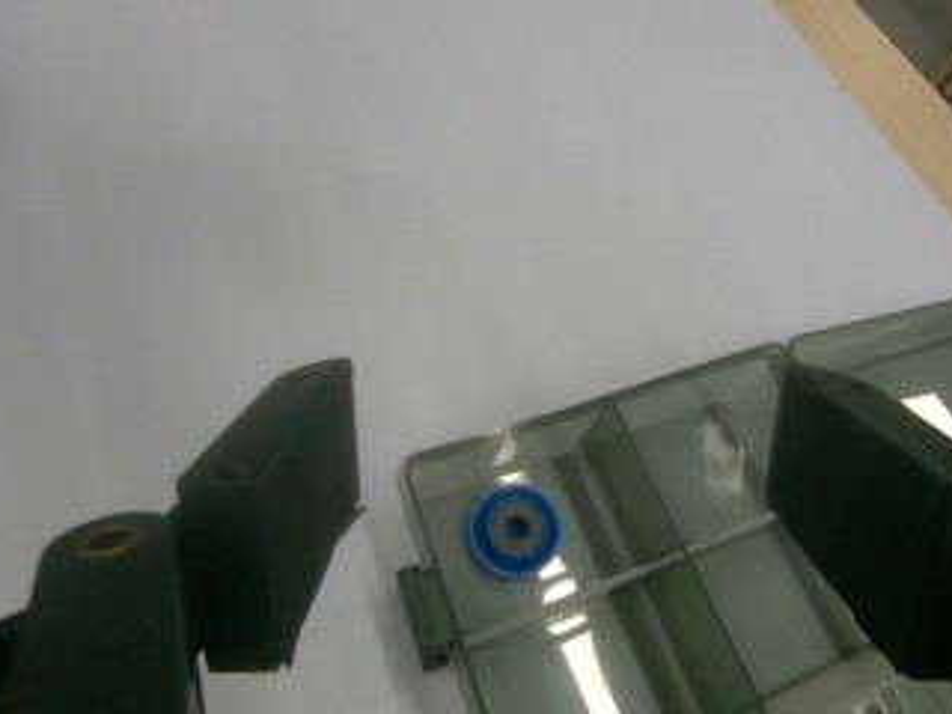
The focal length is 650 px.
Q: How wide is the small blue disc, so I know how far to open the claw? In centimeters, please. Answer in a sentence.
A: Width-wise, the small blue disc comes in at 2.8cm.
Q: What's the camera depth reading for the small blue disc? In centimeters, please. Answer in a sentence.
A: Looking through the camera, the small blue disc is about 20.6cm away.
